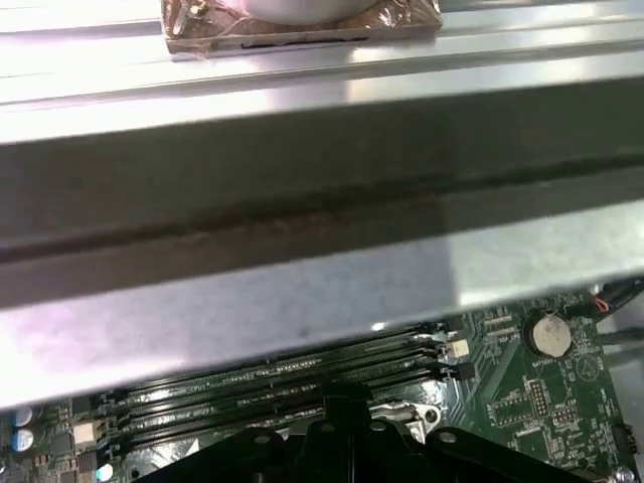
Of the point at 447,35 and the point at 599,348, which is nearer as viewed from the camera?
the point at 599,348

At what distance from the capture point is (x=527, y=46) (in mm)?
241

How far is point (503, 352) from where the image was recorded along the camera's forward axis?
0.190m

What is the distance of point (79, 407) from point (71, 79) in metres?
0.159

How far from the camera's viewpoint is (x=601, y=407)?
7.59 inches

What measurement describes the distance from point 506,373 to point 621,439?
6.5 cm

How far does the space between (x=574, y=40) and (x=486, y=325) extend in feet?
0.629

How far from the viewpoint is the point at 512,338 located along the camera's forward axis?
0.630 ft

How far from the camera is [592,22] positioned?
251 mm

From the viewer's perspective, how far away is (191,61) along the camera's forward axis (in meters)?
0.215

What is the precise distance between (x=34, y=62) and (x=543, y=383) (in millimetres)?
299

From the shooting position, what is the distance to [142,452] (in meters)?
0.160

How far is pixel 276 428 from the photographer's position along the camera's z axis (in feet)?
0.555

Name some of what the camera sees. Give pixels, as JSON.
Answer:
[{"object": "case wall", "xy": [302, 211]}]

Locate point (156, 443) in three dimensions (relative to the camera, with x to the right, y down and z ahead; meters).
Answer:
(-0.067, 0.080, 0.161)

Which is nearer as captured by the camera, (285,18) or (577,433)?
(577,433)

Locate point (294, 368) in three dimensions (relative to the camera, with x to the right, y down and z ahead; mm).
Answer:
(-11, 53, 173)

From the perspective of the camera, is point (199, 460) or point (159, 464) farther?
point (159, 464)
